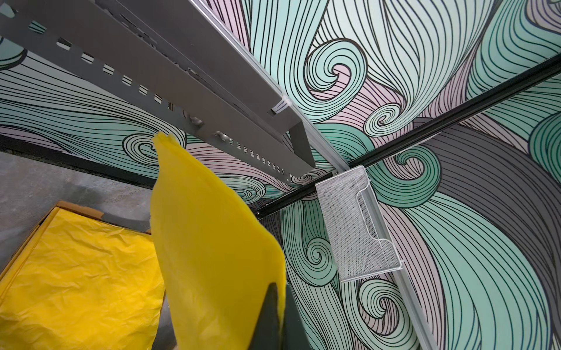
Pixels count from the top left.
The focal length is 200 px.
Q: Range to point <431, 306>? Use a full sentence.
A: The distance between the camera and point <431, 306> comes out to 47.2 centimeters.
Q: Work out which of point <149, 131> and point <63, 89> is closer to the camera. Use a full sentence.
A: Point <149, 131> and point <63, 89> differ in depth, and the closer of them is point <63, 89>.
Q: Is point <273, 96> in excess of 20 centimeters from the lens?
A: Yes.
